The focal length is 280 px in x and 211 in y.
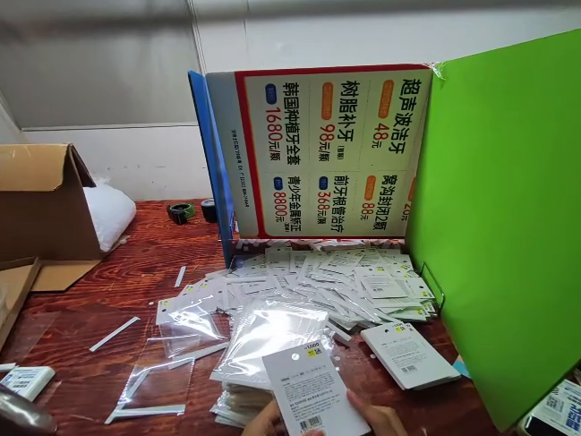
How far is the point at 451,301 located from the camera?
0.56 m

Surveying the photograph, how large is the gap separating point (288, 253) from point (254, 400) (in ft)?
1.65

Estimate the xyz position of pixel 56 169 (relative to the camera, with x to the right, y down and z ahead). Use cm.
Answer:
(-62.6, -16.9, 75.8)

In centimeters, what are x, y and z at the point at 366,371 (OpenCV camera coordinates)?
(13.7, 36.6, 49.4)

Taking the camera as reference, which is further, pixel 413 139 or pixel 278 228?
pixel 278 228

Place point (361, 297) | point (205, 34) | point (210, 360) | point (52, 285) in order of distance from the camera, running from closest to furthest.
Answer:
point (210, 360) < point (361, 297) < point (52, 285) < point (205, 34)

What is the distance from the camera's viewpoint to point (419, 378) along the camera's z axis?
0.45 m

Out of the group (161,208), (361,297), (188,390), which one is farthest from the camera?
(161,208)

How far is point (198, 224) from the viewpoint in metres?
1.16

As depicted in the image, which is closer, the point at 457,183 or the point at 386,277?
the point at 457,183

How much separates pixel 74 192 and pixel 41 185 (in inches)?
2.94

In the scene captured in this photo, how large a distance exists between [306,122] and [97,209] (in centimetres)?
82.8

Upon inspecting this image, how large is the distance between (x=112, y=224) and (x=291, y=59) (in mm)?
1511

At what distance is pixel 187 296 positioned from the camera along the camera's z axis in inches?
27.41

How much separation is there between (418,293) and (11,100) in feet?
8.70

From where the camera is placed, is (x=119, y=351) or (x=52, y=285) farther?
(x=52, y=285)

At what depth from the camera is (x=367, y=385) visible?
1.536 ft

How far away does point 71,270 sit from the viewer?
86.0cm

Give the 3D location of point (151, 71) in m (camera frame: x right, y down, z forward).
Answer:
(-0.805, -1.118, 1.681)

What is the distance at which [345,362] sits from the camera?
0.51 meters

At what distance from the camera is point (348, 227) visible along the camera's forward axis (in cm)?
90.3

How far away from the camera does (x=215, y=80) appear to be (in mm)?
636

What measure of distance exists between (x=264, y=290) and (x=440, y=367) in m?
0.40
